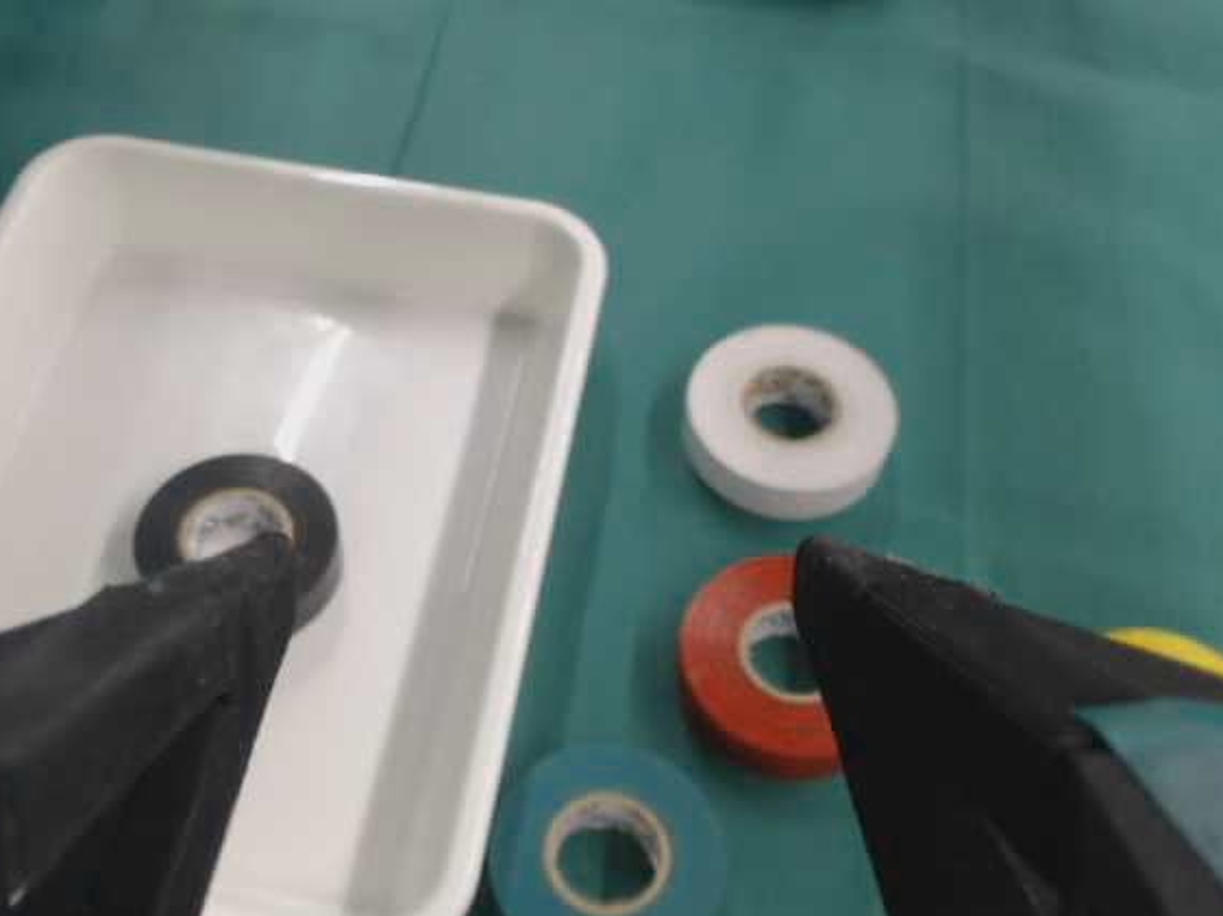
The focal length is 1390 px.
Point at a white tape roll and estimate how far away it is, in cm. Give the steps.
Pixel: (801, 473)
Edges: (689, 389), (887, 455)
Apparent size = sqrt((887 - 689)^2 + (455 - 389)^2) = 209 px
Physical size: about 7.4 cm
Depth = focal length * physical size / apparent size = 1390 * 7.4 / 209 = 49.2 cm
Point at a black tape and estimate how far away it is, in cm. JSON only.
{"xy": [220, 501], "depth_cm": 46.0}
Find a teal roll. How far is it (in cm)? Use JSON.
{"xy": [588, 788], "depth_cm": 41.4}
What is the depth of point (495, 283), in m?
0.534
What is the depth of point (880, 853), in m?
0.139
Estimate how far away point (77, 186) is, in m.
0.529
